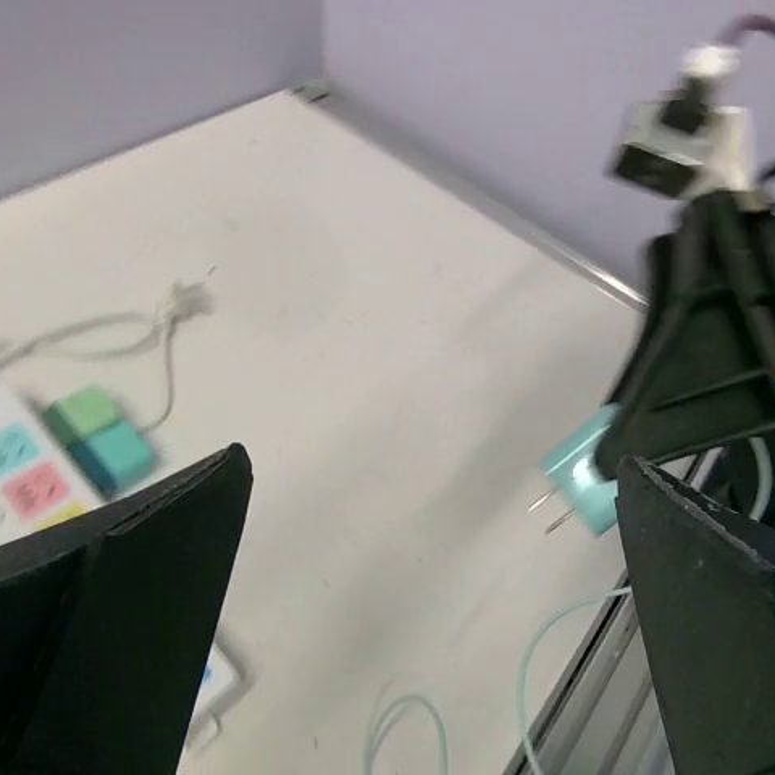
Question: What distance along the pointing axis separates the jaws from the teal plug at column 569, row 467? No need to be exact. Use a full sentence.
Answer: Measured along the approach axis, the fingertips are short of the teal plug at column 569, row 467 by 7 cm.

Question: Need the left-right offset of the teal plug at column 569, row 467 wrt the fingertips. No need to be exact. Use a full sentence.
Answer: Seen from the wrist camera, the teal plug at column 569, row 467 is offset from the fingertips by 5 cm to the right.

